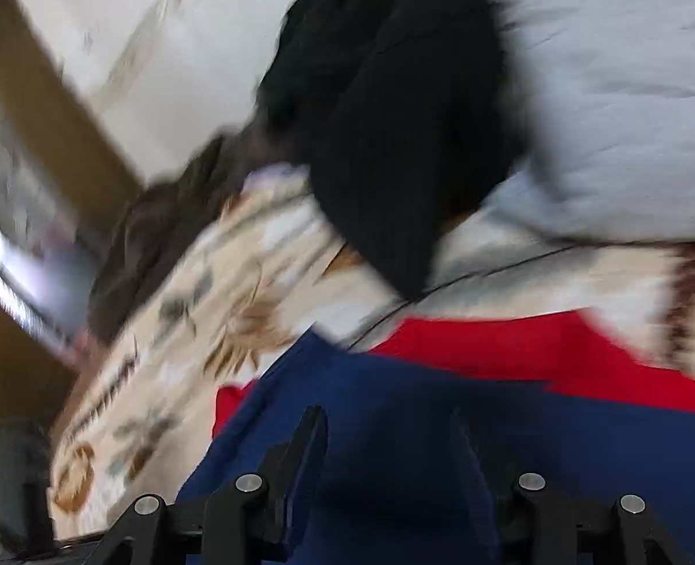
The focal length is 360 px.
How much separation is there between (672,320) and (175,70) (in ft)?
3.45

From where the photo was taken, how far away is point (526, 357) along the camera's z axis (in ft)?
0.55

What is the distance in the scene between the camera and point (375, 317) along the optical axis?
0.27 metres

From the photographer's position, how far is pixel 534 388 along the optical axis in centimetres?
15.4

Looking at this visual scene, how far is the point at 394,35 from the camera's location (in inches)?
8.56

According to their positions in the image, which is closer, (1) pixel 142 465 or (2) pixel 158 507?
(2) pixel 158 507

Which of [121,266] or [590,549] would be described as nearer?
[590,549]

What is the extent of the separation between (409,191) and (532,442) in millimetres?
174

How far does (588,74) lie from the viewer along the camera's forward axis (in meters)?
0.15

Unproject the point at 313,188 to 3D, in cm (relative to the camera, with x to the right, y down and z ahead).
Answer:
(-3.5, -9.4, 34.5)

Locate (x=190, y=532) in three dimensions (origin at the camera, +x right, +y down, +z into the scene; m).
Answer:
(-0.038, 0.055, 0.061)

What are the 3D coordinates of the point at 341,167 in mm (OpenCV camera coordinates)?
(-6, -95, 285)

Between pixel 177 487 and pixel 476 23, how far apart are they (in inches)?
16.63

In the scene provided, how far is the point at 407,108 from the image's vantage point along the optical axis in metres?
0.21

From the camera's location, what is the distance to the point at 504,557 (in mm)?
54

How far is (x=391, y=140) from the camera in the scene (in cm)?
23.0

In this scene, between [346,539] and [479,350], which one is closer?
[346,539]

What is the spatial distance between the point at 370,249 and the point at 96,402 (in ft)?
1.65

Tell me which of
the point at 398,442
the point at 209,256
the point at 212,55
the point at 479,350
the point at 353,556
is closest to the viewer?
the point at 353,556

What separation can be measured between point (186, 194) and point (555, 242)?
566 mm

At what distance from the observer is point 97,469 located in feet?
1.03

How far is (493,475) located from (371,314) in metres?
0.21

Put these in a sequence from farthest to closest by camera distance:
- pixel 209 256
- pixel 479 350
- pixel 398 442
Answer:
pixel 209 256, pixel 479 350, pixel 398 442
